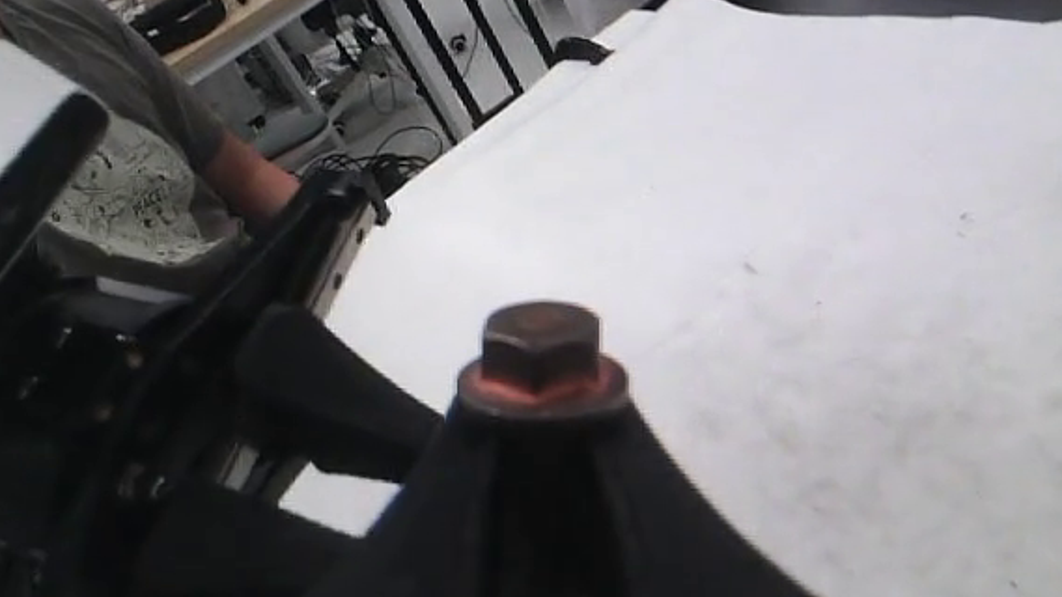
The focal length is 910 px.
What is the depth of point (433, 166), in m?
0.797
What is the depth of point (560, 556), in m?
0.103
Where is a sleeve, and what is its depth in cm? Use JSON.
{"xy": [195, 131], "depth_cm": 108.9}
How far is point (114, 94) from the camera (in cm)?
94.0
